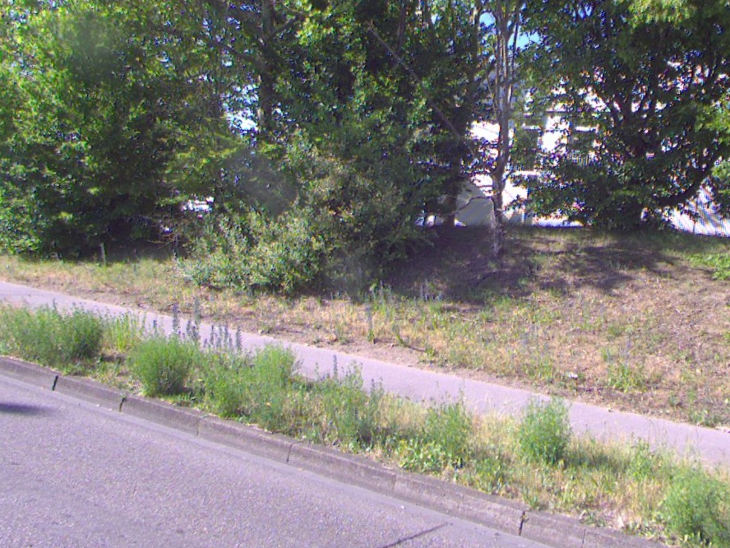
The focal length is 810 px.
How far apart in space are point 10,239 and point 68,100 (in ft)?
12.1

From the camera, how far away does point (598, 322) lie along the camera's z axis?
11568 mm

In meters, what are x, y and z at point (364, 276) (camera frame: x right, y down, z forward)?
(0.02, 0.04, 14.16)

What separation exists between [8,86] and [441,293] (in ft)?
36.4

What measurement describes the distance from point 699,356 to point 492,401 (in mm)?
3324

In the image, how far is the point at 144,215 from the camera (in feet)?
59.1

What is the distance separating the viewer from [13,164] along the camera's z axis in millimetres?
18853

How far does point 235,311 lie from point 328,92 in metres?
4.89

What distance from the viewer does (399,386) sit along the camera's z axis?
909cm

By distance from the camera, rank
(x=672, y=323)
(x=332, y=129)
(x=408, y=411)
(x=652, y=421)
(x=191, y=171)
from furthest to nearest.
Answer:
1. (x=191, y=171)
2. (x=332, y=129)
3. (x=672, y=323)
4. (x=652, y=421)
5. (x=408, y=411)

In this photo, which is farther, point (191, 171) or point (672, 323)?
point (191, 171)

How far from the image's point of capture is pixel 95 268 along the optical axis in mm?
16858

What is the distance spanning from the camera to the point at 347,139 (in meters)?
15.2

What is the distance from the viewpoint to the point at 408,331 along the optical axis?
1193 centimetres

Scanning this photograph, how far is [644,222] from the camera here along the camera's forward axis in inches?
610

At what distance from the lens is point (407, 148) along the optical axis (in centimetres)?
1526

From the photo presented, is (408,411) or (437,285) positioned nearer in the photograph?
(408,411)

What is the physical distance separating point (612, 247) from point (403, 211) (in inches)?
151

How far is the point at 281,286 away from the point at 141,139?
5447 mm

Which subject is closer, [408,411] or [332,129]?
[408,411]

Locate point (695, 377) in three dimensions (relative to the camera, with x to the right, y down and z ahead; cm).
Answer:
(408, 122, 964)

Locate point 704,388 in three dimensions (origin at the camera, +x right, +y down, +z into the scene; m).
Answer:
(4.06, 1.32, 9.34)

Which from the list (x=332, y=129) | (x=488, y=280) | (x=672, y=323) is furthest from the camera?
(x=332, y=129)
